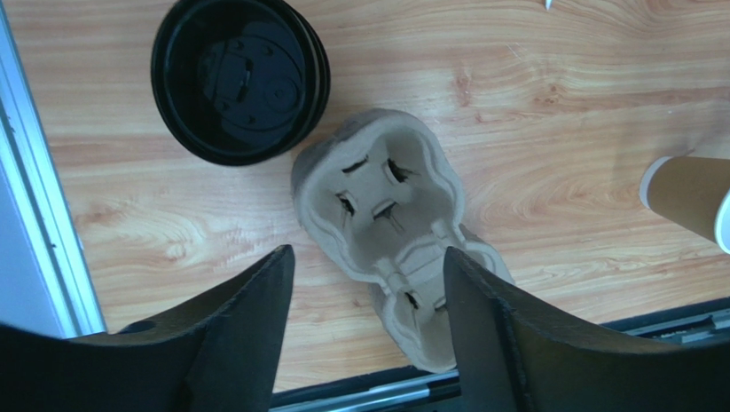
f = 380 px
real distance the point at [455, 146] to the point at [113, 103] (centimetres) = 27.4
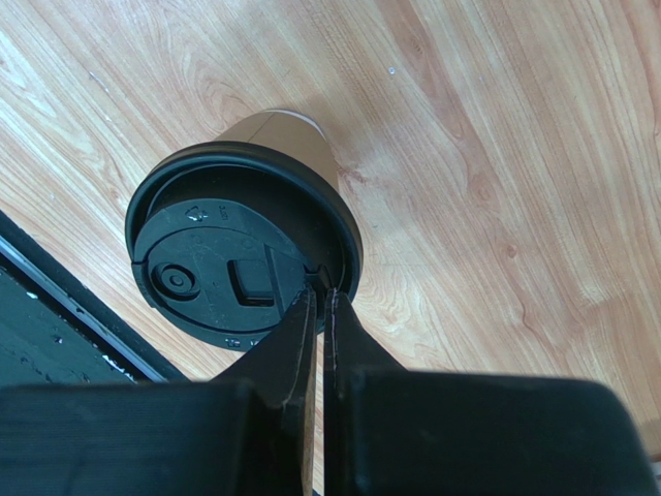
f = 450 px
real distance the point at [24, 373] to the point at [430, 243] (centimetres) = 34.1
